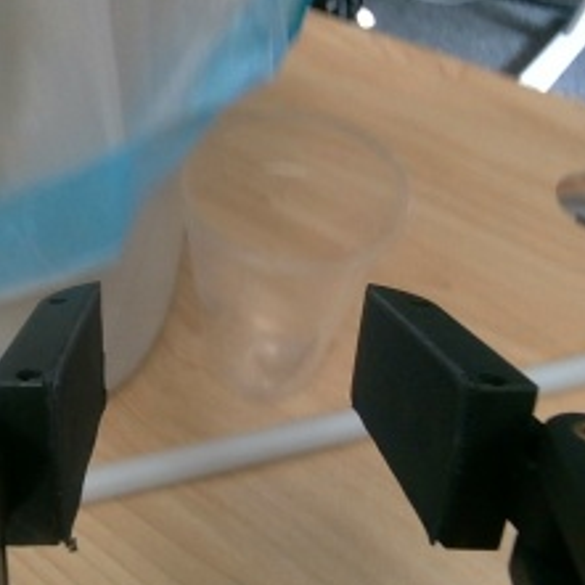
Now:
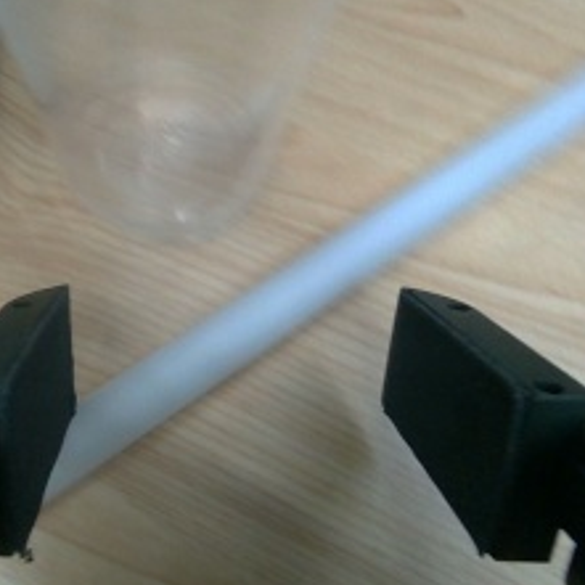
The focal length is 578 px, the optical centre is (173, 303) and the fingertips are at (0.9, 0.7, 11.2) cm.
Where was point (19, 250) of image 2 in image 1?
[173, 390]
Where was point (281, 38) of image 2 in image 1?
[337, 290]
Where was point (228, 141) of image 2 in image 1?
[298, 348]
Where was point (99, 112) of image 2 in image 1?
[228, 320]
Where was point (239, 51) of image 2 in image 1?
[312, 296]
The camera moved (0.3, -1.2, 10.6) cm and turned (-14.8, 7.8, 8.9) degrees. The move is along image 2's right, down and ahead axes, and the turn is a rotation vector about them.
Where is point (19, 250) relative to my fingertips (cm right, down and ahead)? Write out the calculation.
Match in image 1: (173, 390)
Lens distortion: small
With the camera's turn undone = (173, 390) rotated by (14.8, -7.8, -8.9) degrees = (96, 245)
Disparity in x = 96 − 19 = 77 px
Pixels from centre = 96 − 173 = -77 px
Depth = (focal length × move right − pixels from centre × move ahead) / disparity = (578 × 0.3 − (-77) × 10.6) / 77 = (173.4 − (-816.2)) / 77 = 989.6 / 77 = 12.9 cm
Right of the camera = (x − centre x) × depth / focal length = (19 − 173) × 12.9 / 578 = -3.4 cm
Down from the camera = (y − centre y) × depth / focal length = (250 − 303) × 12.9 / 578 = -1.2 cm
From the fingertips = (right, down, depth) − fingertips = (-3.4, -1.2, 12.9) − (0.9, 0.7, 11.2) = (-4.3, -1.9, 1.7) cm
If I closed now, would that point be between the fingertips? no
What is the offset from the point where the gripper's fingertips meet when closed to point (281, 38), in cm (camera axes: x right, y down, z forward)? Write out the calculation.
Match in image 1: (337, 290)
Lens distortion: small
With the camera's turn undone = (337, 290) rotated by (14.8, -7.8, -8.9) degrees = (244, 119)
Disparity in y = 119 − 38 = 81 px
Pixels from centre = 119 − 303 = -184 px
Depth = (focal length × move down − pixels from centre × move ahead) / disparity = (578 × (-1.2) − (-184) × 10.6) / 81 = (-693.6 − (-1950.4)) / 81 = 1256.8 / 81 = 15.5 cm
Right of the camera = (x − centre x) × depth / focal length = (281 − 173) × 15.5 / 578 = 2.9 cm
Down from the camera = (y − centre y) × depth / focal length = (38 − 303) × 15.5 / 578 = -7.1 cm
From the fingertips = (right, down, depth) − fingertips = (2.9, -7.1, 15.5) − (0.9, 0.7, 11.2) = (2.0, -7.8, 4.3) cm
If I closed now, would that point be between the fingertips? no
